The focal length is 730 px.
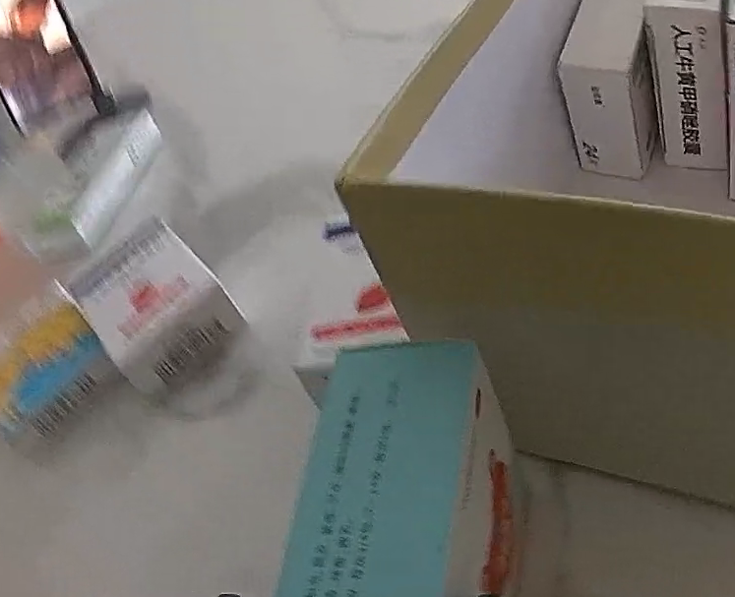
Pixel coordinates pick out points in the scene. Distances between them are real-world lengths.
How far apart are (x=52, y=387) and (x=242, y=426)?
0.104m

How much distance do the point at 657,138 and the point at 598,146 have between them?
0.035 meters

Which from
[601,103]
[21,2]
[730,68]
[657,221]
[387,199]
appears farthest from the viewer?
[21,2]

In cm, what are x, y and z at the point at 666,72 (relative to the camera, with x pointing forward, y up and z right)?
(27.7, 9.8, 12.1)

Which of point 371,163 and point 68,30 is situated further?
point 68,30

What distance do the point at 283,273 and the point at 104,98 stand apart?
0.312 m

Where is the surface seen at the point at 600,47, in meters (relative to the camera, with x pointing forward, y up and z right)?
(0.282, 0.106, 0.094)

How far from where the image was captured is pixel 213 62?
573mm

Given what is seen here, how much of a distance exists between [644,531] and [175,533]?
178 millimetres

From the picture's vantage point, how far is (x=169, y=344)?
0.320m

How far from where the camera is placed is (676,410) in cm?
18.4

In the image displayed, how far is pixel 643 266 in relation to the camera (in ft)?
0.496

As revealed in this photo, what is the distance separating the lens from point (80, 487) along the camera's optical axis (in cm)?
31.0

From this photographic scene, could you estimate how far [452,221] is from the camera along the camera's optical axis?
172 mm

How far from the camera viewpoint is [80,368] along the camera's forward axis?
333 mm

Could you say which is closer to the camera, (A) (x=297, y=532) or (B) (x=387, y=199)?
(A) (x=297, y=532)

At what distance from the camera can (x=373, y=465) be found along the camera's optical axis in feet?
0.494

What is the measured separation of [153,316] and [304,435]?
92mm

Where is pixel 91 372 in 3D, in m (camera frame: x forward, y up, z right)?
(0.335, -0.032, -0.132)

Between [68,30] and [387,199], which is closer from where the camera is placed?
[387,199]

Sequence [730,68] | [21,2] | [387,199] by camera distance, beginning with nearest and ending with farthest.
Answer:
[387,199], [730,68], [21,2]

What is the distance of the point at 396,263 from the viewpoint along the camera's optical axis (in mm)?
195

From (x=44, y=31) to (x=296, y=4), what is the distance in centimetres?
21.5
